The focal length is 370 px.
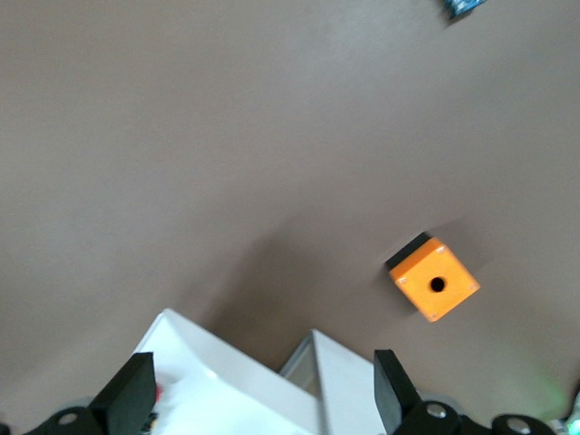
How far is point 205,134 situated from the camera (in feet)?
1.574

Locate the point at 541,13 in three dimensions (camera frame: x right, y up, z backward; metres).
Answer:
(0.297, 0.241, -0.441)

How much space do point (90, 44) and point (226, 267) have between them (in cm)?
32.9

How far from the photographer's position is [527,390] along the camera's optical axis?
0.565m

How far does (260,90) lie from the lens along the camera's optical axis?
1.529ft

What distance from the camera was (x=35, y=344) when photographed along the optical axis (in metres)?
0.553

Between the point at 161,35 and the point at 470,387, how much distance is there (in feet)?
2.153

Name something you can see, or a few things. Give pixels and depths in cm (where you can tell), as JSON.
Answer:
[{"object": "button", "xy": [157, 394]}, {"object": "drawer", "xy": [239, 385], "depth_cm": 34.2}]

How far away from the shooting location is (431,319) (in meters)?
0.469

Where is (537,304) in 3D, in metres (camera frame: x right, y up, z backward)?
(0.355, -0.125, -0.531)

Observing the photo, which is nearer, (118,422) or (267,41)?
(118,422)

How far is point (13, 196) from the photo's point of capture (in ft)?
1.642

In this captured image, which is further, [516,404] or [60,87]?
[516,404]

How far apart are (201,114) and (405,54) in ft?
0.861

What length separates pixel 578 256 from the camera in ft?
1.685

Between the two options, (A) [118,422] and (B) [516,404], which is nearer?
(A) [118,422]

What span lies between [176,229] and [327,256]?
0.692 ft

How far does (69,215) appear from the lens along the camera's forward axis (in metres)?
0.506
